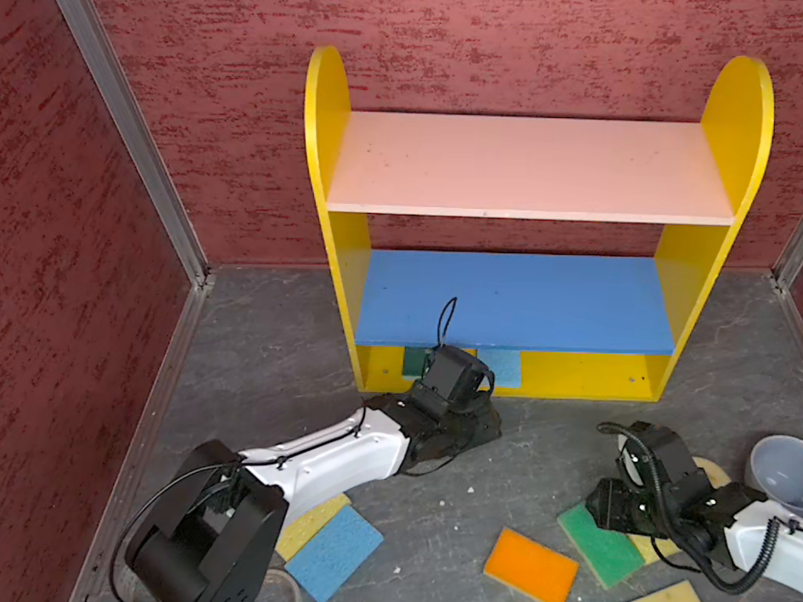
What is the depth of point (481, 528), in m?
0.899
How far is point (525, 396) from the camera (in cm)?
103.9
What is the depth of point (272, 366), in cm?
108.8
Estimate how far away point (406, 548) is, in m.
0.880
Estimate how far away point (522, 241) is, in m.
1.219
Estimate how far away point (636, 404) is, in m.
1.041
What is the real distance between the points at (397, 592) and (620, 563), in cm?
31.2
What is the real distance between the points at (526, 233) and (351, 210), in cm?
52.7
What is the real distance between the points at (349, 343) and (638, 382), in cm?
49.5
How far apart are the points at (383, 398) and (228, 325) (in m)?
0.596
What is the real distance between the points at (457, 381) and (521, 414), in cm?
34.7
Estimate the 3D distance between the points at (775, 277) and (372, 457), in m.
1.021
